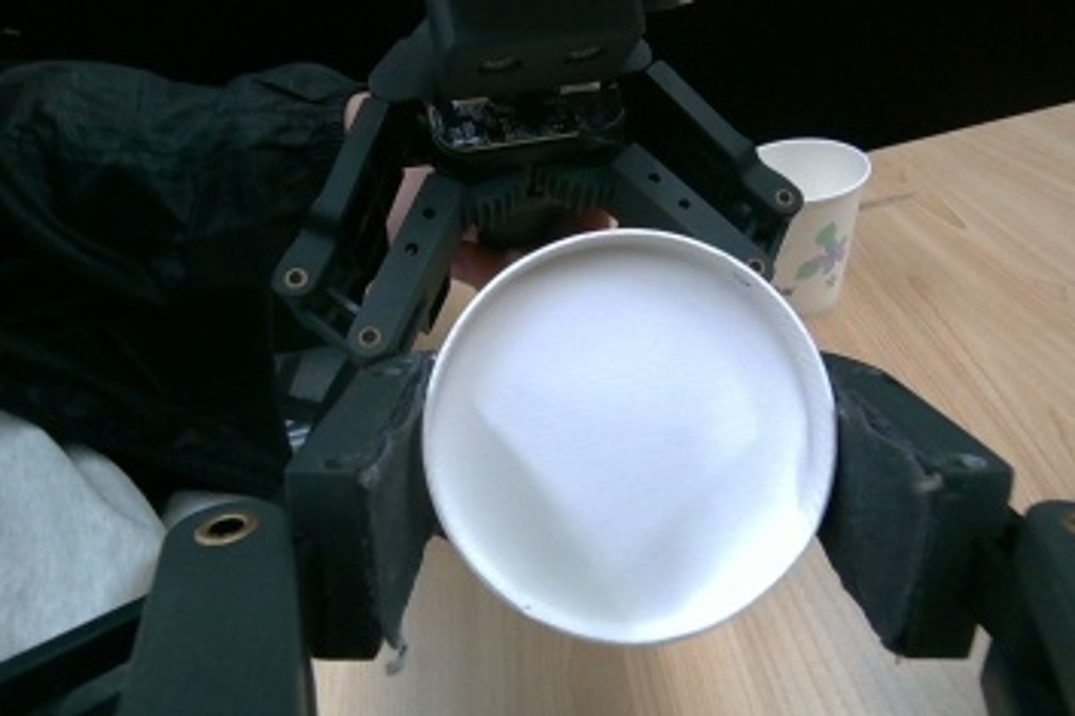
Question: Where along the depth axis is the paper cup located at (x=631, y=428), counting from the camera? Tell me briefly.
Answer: Close to 85mm.

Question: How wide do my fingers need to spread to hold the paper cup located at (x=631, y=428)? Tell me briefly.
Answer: Something like 50mm.

